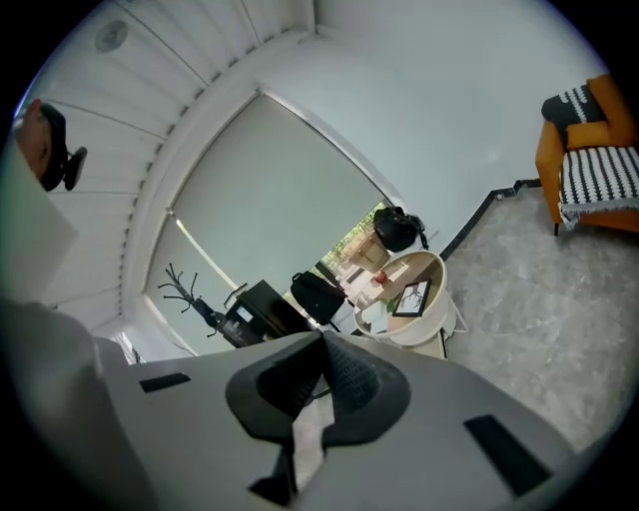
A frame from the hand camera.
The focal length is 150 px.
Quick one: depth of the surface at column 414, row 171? approximately 110 centimeters
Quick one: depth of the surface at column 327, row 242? approximately 148 centimeters
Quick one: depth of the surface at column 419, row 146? approximately 104 centimeters
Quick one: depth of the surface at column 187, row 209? approximately 146 centimeters
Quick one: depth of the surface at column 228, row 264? approximately 157 centimeters
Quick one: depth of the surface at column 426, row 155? approximately 105 centimeters
